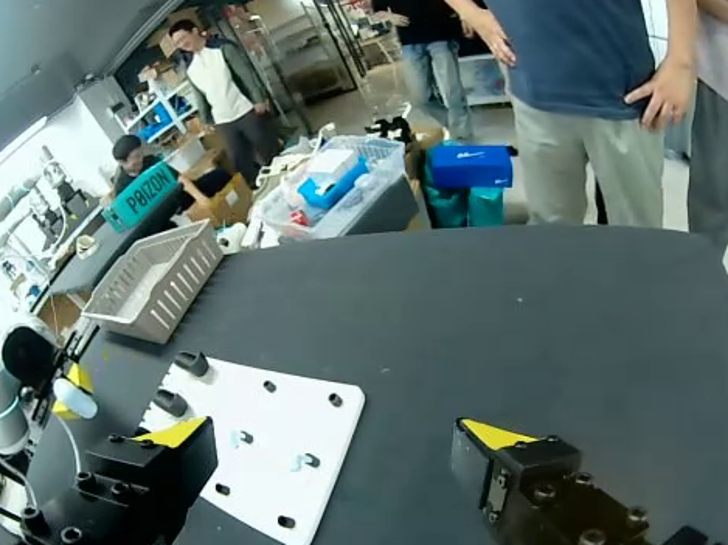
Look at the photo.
Prompt: Depth of pixel <401, 480> from the viewer?
Response: Maybe 22.1 centimeters.

Prompt: how far is it pixel <266, 211> to pixel <438, 544>
Response: I'd say 105.3 centimeters.

Prompt: How far into the scene is pixel <404, 183>, counting from the camera?
Response: Its depth is about 84.1 centimeters.

Prompt: Estimate how far from the lens pixel <438, 544> is.
Response: 17.3 centimeters, roughly.

Prompt: In terms of distance from the camera, does pixel <266, 211> exceed pixel <540, 308>? (Y/N)
Response: Y

Prompt: Estimate depth: pixel <399, 111>.
Response: The camera is 306.8 centimeters from pixel <399, 111>.

